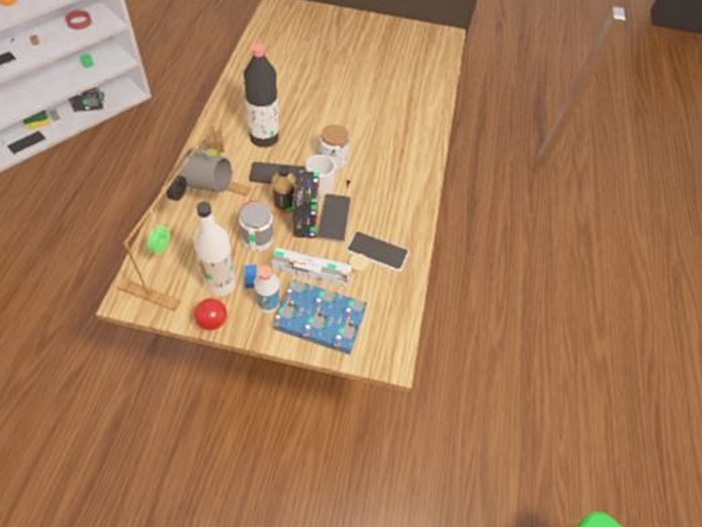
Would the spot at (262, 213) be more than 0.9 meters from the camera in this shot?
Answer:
yes
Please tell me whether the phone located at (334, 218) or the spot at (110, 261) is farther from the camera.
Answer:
the spot at (110, 261)
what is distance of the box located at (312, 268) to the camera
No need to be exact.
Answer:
roughly 1.4 meters
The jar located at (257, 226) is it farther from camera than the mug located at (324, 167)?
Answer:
no
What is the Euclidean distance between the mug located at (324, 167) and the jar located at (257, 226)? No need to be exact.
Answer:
roughly 0.3 meters
